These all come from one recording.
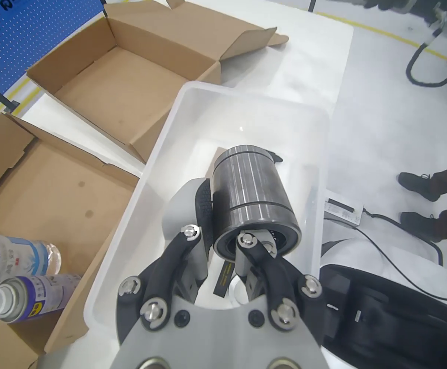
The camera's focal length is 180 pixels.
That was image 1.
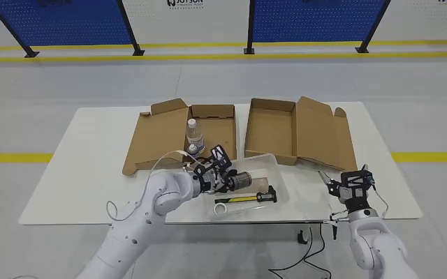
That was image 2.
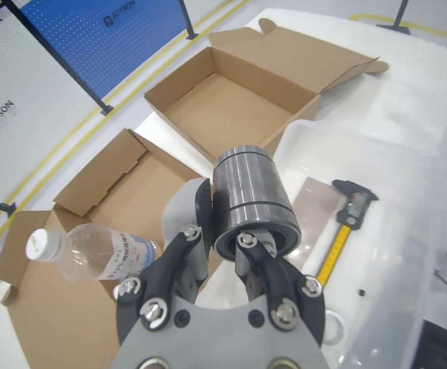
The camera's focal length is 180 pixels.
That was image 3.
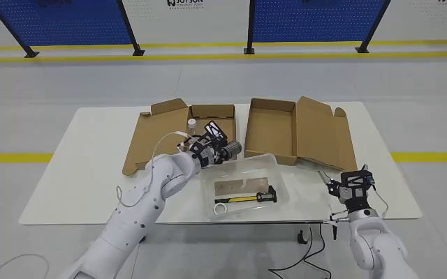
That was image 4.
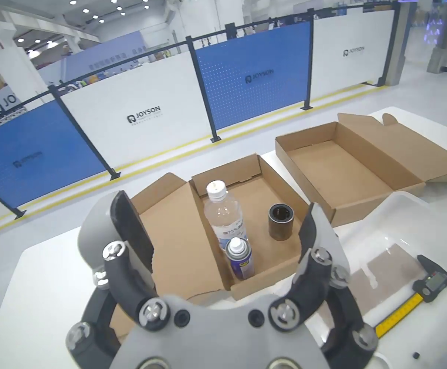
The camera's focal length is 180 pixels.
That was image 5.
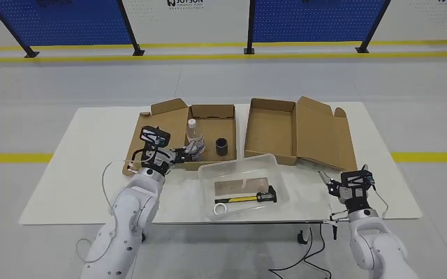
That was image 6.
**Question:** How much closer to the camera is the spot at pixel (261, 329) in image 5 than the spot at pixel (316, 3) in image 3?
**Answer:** 1.965m

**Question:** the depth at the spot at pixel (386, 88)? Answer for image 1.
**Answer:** 1.440m

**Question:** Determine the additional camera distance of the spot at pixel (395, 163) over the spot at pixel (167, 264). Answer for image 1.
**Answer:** 1.079m

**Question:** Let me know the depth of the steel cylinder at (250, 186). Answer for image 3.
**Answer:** 0.107m

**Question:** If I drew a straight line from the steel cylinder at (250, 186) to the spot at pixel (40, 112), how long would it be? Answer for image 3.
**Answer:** 2.353m

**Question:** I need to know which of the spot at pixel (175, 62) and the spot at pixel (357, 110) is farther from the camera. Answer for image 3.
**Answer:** the spot at pixel (175, 62)

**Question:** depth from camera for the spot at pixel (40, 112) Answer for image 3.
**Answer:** 1.536m

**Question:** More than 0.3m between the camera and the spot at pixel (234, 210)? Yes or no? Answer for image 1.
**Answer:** no

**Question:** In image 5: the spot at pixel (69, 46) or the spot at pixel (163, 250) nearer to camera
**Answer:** the spot at pixel (163, 250)

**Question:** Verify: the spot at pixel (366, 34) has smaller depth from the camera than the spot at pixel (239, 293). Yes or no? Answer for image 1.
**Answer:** no

